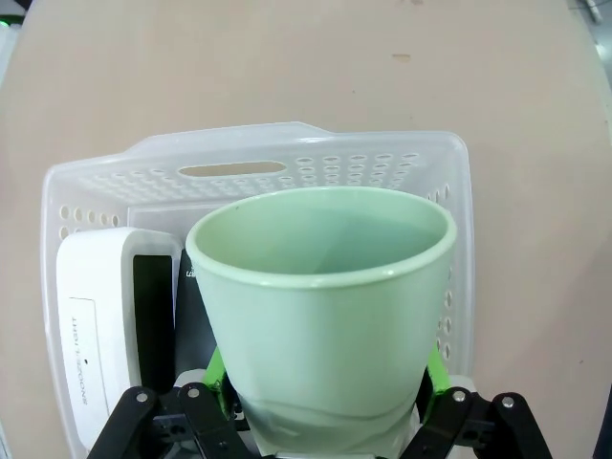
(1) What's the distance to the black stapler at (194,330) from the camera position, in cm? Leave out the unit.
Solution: 16.8
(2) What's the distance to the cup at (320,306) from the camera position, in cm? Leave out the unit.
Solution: 6.8
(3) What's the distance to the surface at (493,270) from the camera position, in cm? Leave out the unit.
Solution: 20.6
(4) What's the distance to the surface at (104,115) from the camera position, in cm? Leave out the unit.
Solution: 23.7
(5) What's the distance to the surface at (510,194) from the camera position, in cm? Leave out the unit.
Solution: 20.8
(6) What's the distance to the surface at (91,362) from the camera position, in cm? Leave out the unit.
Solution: 14.8
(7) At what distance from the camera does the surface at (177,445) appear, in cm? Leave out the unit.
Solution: 9.0
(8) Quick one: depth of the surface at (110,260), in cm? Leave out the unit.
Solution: 15.0
